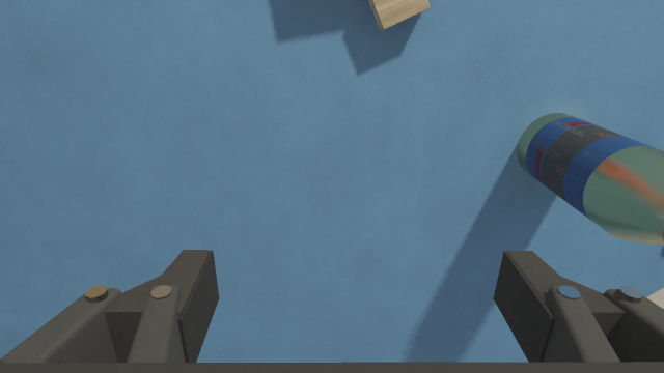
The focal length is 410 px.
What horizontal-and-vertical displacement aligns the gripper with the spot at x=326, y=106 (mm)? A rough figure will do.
9 mm to the left and 4 mm up, roughly.

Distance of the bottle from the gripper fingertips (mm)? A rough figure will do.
Distance is 179 mm.

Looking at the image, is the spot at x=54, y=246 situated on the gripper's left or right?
Should be left.

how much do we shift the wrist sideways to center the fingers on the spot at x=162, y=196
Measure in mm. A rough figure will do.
139 mm to the left, approximately.

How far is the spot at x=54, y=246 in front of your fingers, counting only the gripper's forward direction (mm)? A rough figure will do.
Estimated 189 mm.

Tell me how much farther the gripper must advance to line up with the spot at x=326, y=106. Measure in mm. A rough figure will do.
197 mm.

